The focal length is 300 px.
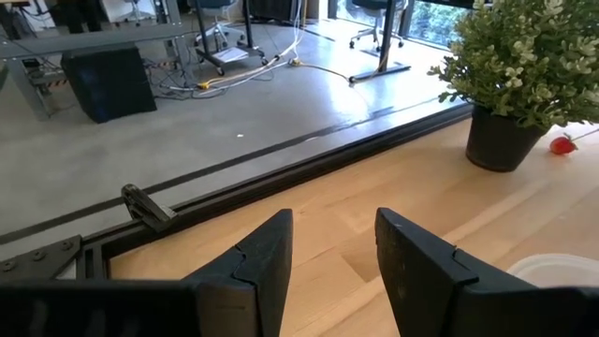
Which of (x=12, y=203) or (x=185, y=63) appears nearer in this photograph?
(x=12, y=203)

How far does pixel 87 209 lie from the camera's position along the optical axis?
5.026 ft

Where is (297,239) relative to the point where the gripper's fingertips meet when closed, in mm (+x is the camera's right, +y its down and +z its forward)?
(-15, 49, 193)

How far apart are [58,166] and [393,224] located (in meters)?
2.318

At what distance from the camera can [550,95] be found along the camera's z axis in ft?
0.896

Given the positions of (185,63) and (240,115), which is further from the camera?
(185,63)

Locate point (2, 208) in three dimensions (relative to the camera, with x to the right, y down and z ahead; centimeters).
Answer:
(-154.2, 19.1, 154.3)

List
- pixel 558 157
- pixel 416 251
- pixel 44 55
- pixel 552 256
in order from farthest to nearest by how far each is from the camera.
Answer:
1. pixel 44 55
2. pixel 558 157
3. pixel 552 256
4. pixel 416 251

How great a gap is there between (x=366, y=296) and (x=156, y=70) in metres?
3.368

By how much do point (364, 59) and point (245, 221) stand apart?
339.6 centimetres

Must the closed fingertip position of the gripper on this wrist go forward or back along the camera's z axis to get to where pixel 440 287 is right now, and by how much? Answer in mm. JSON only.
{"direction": "back", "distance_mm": 48}

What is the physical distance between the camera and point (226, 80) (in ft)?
9.592

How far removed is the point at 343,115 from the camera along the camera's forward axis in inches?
92.73

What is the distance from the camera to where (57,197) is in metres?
1.608

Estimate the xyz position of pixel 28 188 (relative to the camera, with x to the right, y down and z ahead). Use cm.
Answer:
(-152.3, 9.7, 166.6)

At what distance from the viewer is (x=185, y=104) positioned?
2530mm

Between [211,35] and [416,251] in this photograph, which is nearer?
[416,251]

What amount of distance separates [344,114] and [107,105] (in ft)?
5.925

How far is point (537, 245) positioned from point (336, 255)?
0.656 ft

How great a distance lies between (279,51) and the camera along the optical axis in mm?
3403

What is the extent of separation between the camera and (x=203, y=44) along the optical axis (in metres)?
3.123

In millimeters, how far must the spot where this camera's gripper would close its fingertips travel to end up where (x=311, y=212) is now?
225

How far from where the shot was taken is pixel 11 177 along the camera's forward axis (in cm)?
175.2

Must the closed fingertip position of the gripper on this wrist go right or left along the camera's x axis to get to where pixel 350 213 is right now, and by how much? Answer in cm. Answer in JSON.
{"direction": "right", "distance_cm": 4.2}

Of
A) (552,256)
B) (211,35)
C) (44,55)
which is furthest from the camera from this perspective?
(211,35)

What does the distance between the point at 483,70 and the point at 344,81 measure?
8.918 ft

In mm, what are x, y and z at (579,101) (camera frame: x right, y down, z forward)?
(250, -63, 271)
